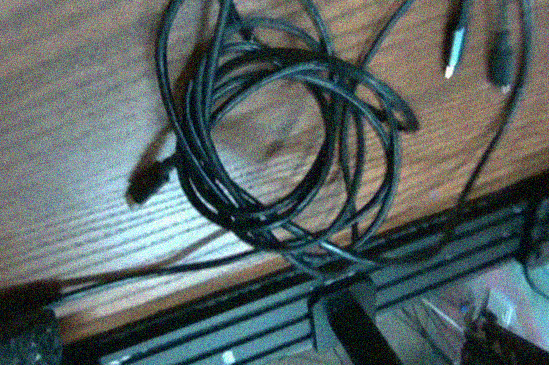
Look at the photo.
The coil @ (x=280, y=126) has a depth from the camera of 221 millimetres.
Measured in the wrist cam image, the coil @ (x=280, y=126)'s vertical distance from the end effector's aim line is 5 millimetres up.
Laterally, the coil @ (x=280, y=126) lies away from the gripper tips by 8 millimetres to the right.
